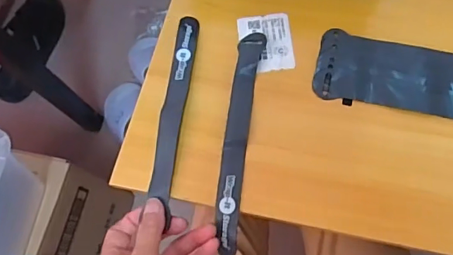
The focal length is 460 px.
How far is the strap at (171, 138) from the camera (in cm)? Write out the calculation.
Opposite edges: (196, 18), (164, 229)
True span ≈ 18.7 cm
Span in the image = sqrt((196 - 164)^2 + (229 - 18)^2) = 213 px
Depth = focal length * true span / span in the image = 460 * 18.7 / 213 = 40.4 cm
